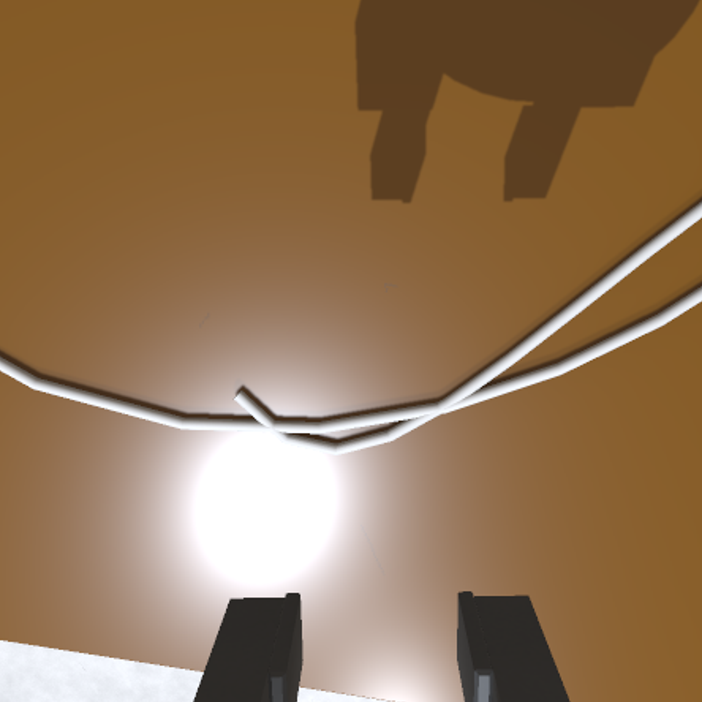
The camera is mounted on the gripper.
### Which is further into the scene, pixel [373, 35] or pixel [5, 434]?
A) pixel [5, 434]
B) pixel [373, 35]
A

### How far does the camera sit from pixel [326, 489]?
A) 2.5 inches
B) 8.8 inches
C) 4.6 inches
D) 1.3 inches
B

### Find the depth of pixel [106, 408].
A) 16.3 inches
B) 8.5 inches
B

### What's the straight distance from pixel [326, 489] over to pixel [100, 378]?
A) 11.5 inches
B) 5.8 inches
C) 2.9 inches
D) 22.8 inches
C

